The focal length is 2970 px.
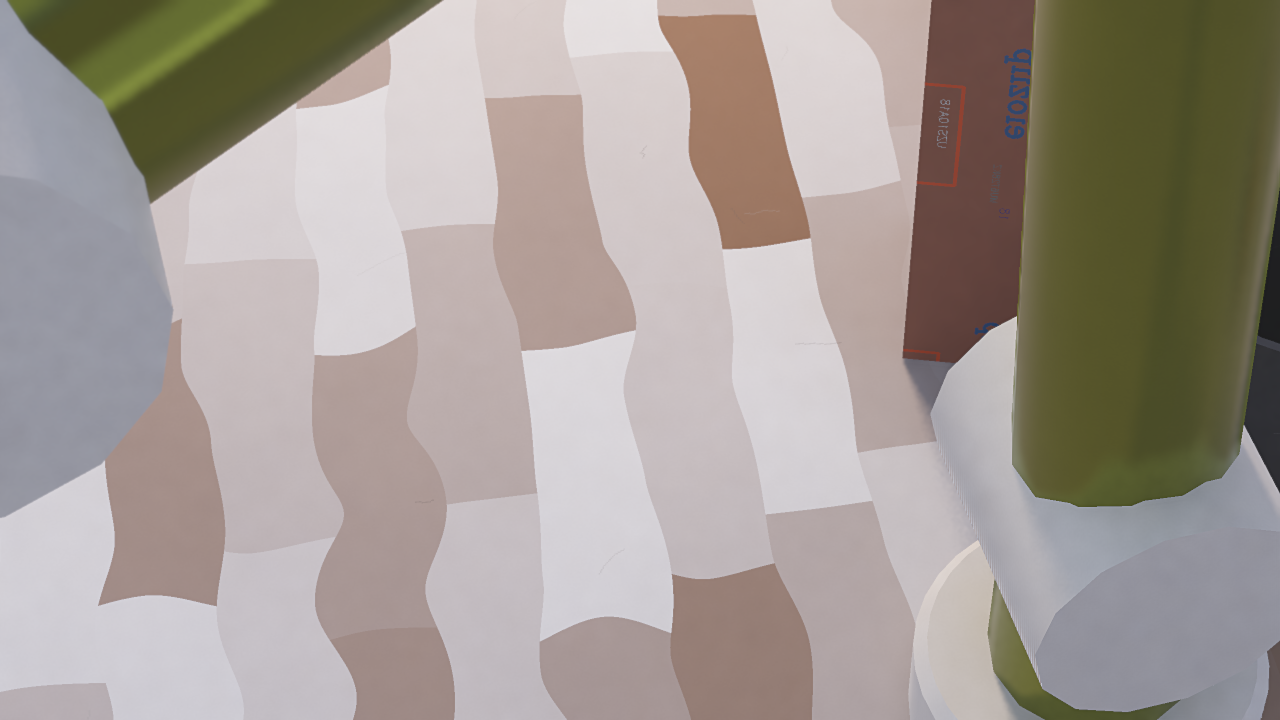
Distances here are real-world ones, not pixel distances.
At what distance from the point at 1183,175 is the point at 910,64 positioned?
1.391 ft

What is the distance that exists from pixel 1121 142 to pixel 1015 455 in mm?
147

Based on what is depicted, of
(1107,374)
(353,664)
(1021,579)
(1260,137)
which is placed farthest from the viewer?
(353,664)

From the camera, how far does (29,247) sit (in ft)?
1.407

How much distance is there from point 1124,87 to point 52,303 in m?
0.314

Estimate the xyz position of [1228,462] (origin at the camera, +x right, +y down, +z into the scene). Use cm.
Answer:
(15.9, 2.8, 80.1)

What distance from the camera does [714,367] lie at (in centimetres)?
101.7

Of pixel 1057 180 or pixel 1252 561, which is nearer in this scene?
pixel 1057 180

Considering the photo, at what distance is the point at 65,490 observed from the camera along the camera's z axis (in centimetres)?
98.6

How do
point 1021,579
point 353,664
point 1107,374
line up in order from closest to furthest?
1. point 1107,374
2. point 1021,579
3. point 353,664

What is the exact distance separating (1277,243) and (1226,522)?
214 mm

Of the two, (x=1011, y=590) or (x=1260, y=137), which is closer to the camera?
(x=1260, y=137)

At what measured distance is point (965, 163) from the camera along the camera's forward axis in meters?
0.942

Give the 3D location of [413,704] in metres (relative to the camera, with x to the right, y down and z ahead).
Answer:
(-0.071, 0.108, 0.929)

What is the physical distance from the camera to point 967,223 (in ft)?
3.160

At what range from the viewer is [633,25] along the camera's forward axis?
3.703ft

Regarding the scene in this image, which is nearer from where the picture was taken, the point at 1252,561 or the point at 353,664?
the point at 1252,561

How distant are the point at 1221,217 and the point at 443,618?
33.5 centimetres

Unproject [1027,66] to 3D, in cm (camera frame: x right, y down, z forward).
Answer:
(11.8, -9.0, 90.7)

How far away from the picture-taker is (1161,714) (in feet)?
2.886

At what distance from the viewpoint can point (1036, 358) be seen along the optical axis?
772 millimetres

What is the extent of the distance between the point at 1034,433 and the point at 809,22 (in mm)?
368

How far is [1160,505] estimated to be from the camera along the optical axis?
790mm
